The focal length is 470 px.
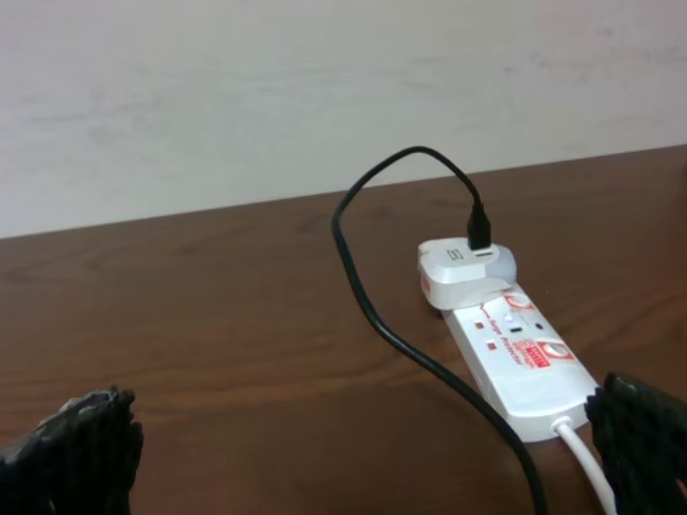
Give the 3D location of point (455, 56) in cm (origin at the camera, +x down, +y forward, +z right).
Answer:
(-24.0, 54.9, 13.4)

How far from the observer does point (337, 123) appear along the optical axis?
574mm

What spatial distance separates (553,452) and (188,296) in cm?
32.8

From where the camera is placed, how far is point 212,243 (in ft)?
1.712

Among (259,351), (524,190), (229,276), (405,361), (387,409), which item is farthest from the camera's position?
(524,190)

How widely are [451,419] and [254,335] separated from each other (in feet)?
0.561

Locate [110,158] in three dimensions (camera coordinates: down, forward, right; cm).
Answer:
(-12.1, 56.6, -28.4)

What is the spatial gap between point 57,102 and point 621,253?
24.25 inches

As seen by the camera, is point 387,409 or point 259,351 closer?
point 387,409

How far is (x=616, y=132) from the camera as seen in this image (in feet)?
2.030

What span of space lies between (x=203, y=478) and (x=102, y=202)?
0.439 meters

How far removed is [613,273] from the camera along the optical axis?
0.396m

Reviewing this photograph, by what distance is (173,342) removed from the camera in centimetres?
38.3

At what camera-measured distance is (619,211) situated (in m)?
0.487

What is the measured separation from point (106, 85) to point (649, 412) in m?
0.594

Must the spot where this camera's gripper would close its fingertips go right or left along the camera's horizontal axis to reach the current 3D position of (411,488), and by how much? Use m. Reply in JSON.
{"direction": "right", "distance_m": 0.036}

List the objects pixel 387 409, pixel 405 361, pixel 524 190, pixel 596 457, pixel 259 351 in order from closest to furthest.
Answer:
pixel 596 457 → pixel 387 409 → pixel 405 361 → pixel 259 351 → pixel 524 190

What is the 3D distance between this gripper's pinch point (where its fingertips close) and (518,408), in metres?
0.205

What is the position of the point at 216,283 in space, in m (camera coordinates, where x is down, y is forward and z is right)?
(0.026, 0.451, -0.122)

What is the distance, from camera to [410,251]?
0.463 metres

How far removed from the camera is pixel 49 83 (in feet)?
1.701

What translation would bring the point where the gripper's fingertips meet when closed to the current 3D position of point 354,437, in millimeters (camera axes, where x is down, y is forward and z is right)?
(76, 191, 6)

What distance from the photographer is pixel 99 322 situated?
41.9 centimetres

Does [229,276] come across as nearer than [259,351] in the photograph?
No

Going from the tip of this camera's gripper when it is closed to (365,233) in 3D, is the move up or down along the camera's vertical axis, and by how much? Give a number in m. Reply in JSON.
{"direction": "up", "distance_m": 0.060}

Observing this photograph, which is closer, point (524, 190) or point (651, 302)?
point (651, 302)

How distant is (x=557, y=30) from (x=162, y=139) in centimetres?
49.2
